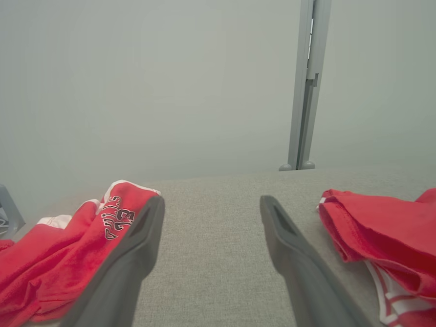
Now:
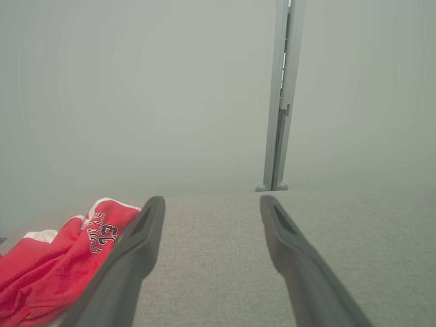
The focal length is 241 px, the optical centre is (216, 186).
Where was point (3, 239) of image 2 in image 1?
[23, 224]
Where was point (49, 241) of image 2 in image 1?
[63, 227]
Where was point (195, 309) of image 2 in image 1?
[223, 304]
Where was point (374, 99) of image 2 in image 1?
[414, 65]
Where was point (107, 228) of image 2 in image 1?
[123, 212]
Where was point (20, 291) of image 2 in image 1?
[29, 283]
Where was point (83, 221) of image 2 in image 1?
[98, 205]
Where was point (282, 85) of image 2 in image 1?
[309, 54]
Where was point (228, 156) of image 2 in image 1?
[249, 134]
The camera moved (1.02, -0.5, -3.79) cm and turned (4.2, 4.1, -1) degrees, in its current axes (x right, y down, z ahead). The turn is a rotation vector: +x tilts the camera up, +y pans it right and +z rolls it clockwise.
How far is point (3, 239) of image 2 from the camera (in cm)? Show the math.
Same point in image 1: (23, 224)
Lens distortion: too large to triangulate
Estimated depth ≈ 83.4 cm
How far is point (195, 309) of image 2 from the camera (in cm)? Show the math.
Same point in image 1: (223, 304)
Lens distortion: small
Corrected for the turn = (223, 304) rotated by (-4.2, -4.1, 1) degrees = (203, 327)
Disparity in y = 327 − 309 = 18 px
Pixels from centre = 327 − 186 = 141 px
Depth = (focal length × move down − pixels from centre × move ahead) / disparity = (241 × (-0.5) − 141 × (-3.79)) / 18 = (-120.5 − (-534.39)) / 18 = 413.89 / 18 = 23.0 cm
